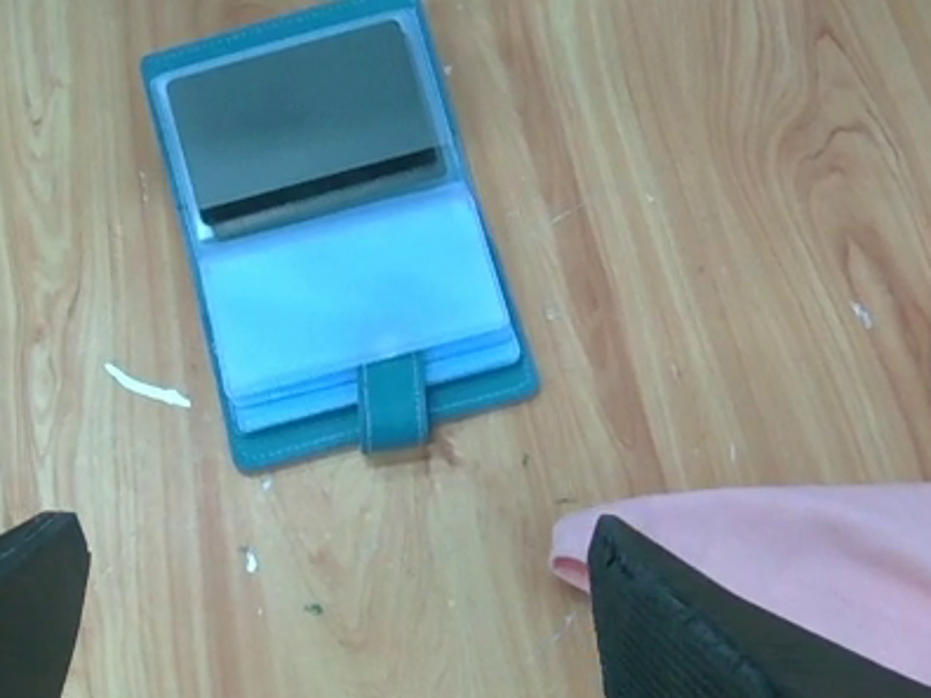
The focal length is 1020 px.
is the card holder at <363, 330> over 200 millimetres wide No.
